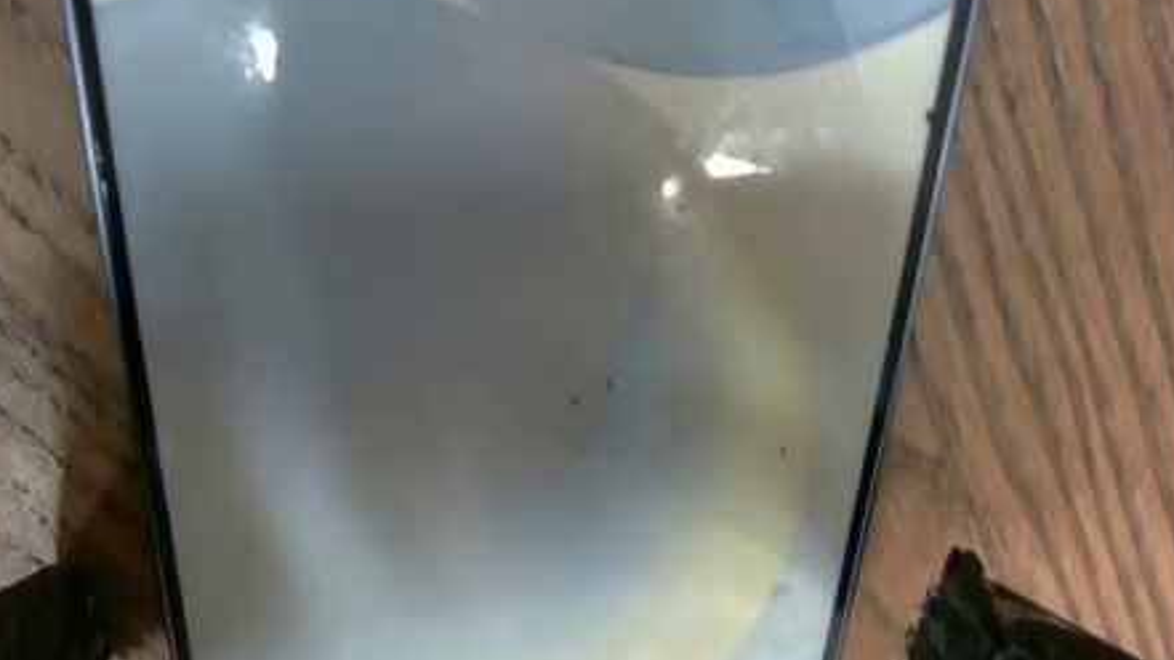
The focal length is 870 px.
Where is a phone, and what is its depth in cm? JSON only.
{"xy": [517, 78], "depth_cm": 7.2}
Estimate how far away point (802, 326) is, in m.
0.084
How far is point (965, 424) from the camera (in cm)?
10.5
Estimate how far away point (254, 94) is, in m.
0.071
